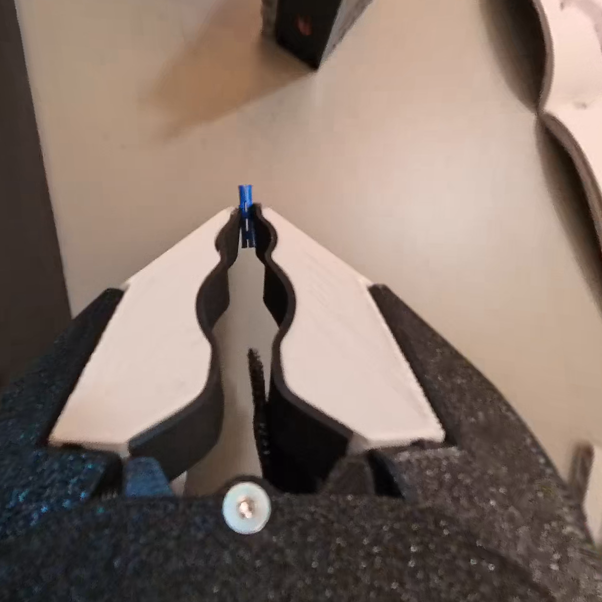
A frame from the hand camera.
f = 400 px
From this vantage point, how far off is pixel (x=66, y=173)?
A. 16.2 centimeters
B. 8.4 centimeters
A
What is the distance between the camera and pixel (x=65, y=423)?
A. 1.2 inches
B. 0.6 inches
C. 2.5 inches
C
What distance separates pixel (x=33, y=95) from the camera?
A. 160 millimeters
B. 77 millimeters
A
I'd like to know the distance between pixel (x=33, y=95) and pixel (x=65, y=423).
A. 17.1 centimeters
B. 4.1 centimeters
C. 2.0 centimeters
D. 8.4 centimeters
A
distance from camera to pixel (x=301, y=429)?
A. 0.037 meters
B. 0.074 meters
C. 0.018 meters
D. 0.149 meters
B
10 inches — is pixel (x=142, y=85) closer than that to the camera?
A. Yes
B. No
A
